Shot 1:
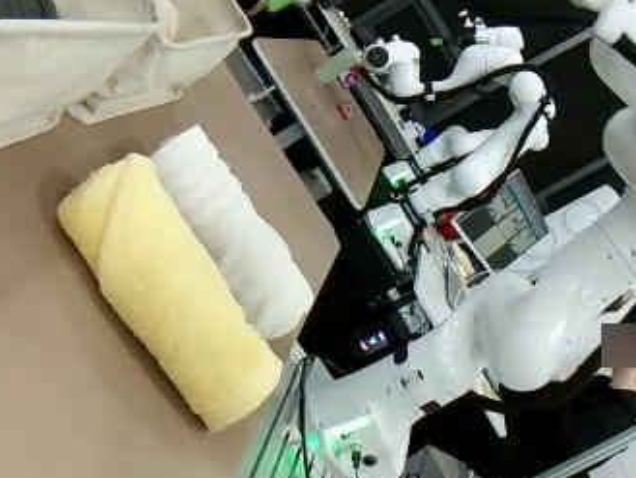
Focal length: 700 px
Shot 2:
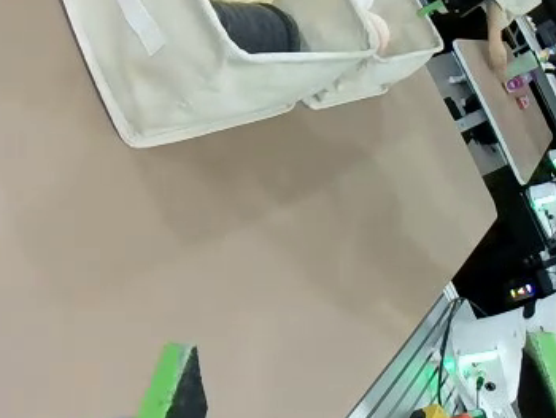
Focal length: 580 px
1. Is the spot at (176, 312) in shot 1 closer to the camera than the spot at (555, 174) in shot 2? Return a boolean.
True
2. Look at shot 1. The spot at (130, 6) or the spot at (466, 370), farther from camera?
The spot at (466, 370).
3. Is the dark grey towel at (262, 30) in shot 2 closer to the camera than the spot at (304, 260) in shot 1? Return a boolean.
True
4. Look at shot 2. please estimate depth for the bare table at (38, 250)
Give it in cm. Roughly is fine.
38 cm.
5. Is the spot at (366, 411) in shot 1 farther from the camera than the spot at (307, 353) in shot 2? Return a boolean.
True
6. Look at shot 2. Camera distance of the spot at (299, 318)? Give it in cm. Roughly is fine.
56 cm.
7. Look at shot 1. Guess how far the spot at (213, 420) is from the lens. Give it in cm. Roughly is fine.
52 cm.
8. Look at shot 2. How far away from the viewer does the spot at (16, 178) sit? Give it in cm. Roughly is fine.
38 cm.
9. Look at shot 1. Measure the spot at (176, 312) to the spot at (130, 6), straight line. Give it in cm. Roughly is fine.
25 cm.
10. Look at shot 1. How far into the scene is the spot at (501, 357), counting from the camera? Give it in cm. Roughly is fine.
94 cm.
